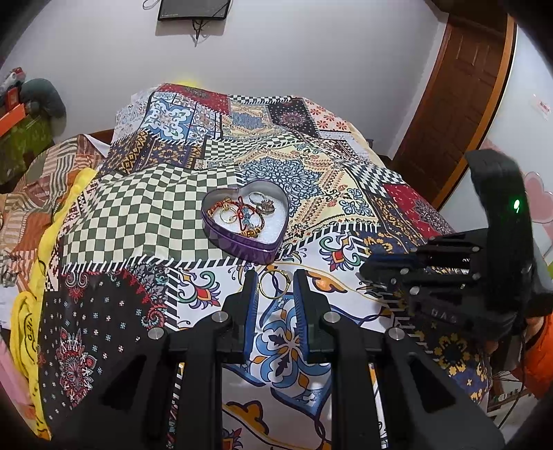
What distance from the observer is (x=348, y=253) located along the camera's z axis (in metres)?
0.20

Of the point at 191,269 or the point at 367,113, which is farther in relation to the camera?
the point at 367,113

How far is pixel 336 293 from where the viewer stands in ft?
0.55

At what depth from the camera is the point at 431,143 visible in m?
1.50

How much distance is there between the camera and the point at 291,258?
21.4 cm

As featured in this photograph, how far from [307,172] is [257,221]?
0.470 feet

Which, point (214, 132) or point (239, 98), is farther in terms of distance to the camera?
point (239, 98)

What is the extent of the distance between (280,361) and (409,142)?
7.543 feet

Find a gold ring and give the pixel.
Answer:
[272,284]

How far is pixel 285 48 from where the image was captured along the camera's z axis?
103.5cm

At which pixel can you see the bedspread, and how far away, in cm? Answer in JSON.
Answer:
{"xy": [138, 221], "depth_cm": 20.5}

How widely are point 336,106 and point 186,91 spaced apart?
1330mm

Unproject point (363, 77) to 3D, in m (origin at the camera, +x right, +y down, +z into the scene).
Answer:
(0.690, -1.169, 1.308)

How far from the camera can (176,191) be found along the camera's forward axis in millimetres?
258

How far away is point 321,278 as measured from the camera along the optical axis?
0.18m

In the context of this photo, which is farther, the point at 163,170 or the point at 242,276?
the point at 163,170

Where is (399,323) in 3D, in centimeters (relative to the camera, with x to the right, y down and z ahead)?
(10.4, 8.6, 14.5)

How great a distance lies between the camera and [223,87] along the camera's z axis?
113.5 cm

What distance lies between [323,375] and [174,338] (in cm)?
10.0
